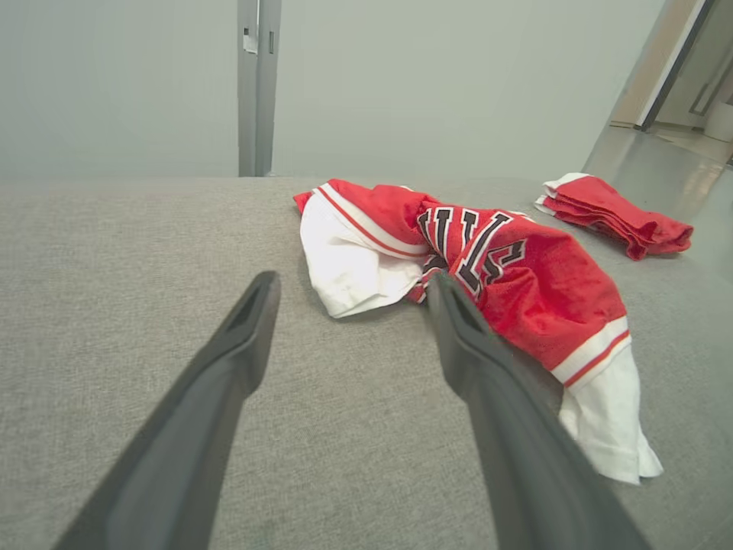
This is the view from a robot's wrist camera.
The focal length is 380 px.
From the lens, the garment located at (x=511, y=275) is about 25.5 cm away.
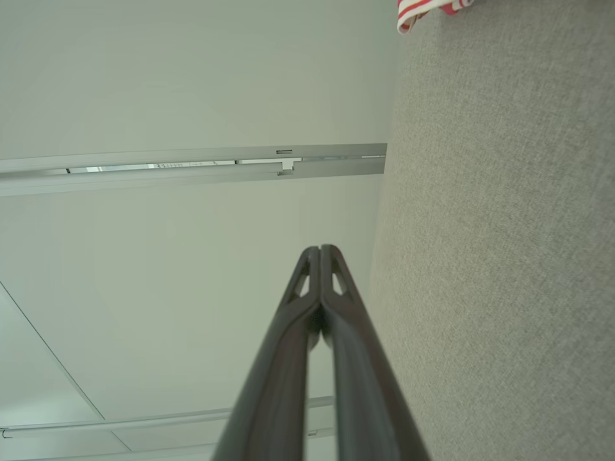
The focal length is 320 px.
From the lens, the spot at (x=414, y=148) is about 28.6 cm away.
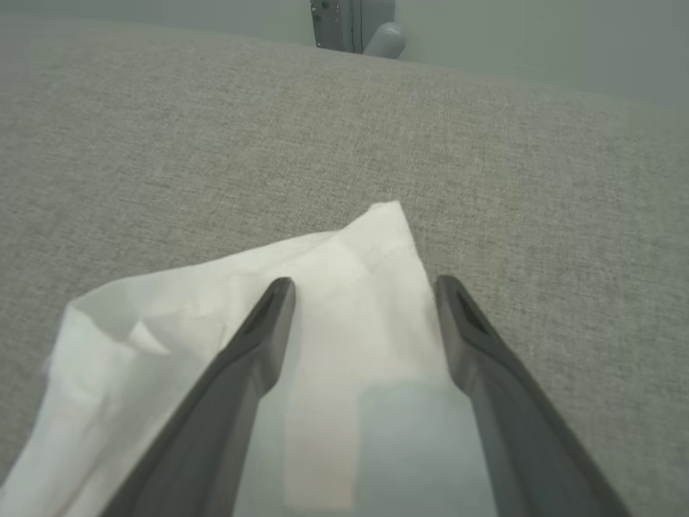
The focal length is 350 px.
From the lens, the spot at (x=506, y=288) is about 11.0 cm away.
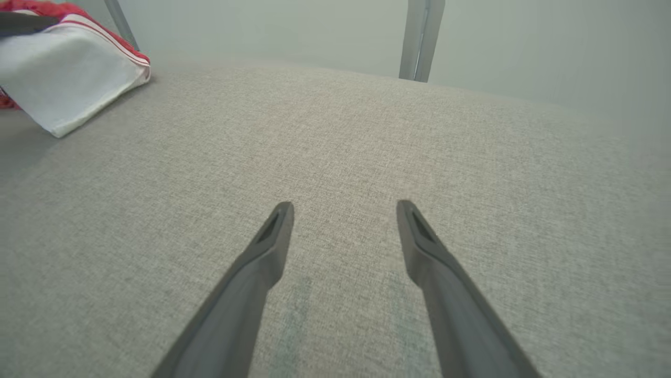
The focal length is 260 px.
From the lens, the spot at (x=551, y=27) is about 43.8 cm away.
